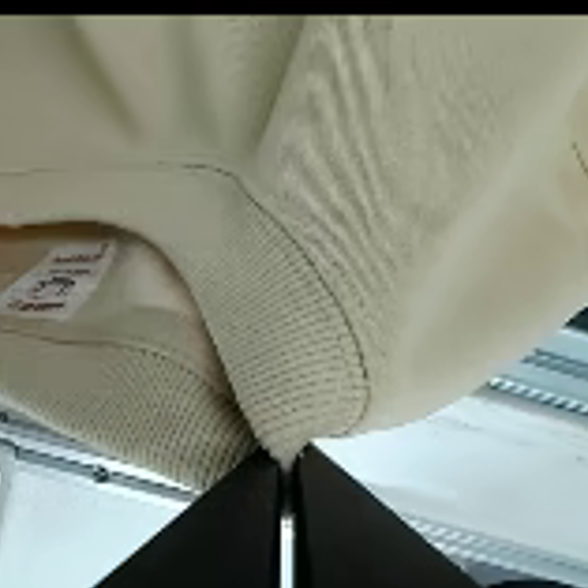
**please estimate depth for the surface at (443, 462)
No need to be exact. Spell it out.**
four hundred fifteen millimetres

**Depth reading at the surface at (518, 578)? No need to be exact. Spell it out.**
four hundred twenty-eight millimetres

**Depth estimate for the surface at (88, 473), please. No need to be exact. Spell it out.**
four hundred eleven millimetres

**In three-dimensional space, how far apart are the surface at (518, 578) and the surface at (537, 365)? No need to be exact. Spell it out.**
one hundred sixteen millimetres

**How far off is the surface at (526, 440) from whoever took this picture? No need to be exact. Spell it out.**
four hundred eleven millimetres

